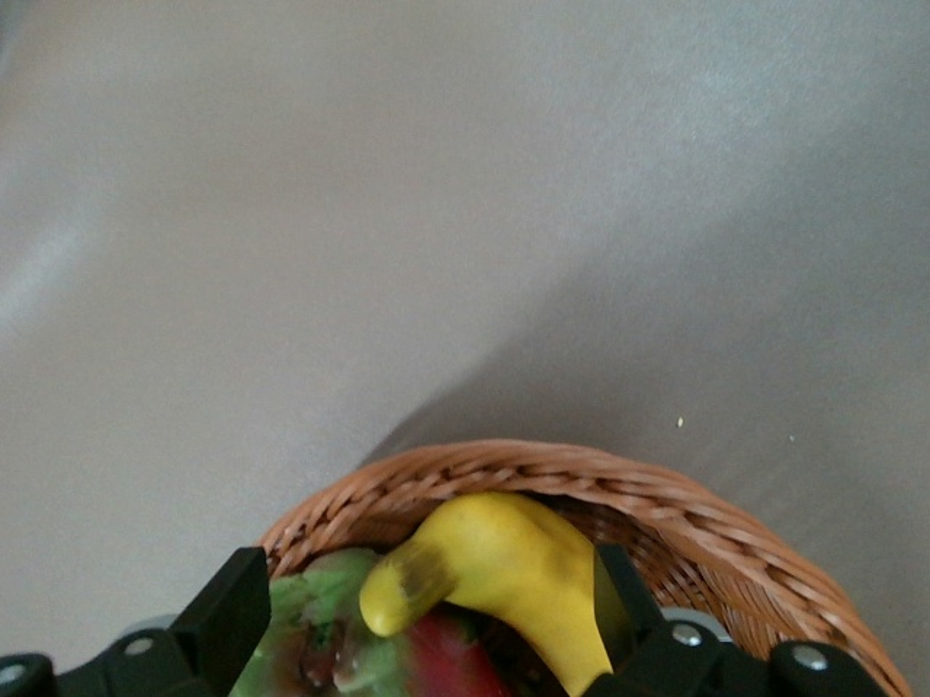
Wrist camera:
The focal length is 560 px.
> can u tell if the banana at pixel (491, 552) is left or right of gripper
Right
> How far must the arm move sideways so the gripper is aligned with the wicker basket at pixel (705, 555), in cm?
Right by 8.4 cm
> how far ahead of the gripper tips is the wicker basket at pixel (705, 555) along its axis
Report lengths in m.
0.006 m
